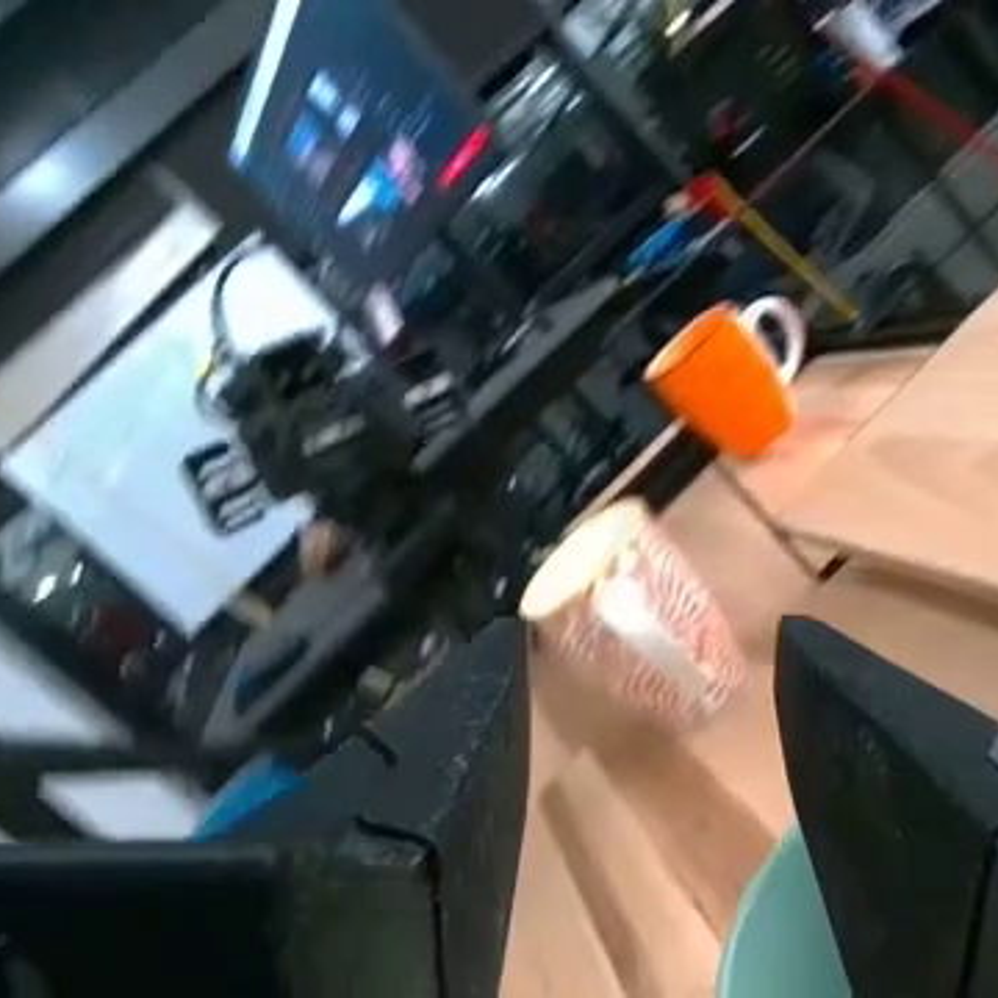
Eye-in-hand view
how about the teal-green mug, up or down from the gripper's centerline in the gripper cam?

down

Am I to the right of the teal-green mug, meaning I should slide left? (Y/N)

N

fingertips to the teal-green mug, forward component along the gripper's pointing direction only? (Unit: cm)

7.6 centimetres

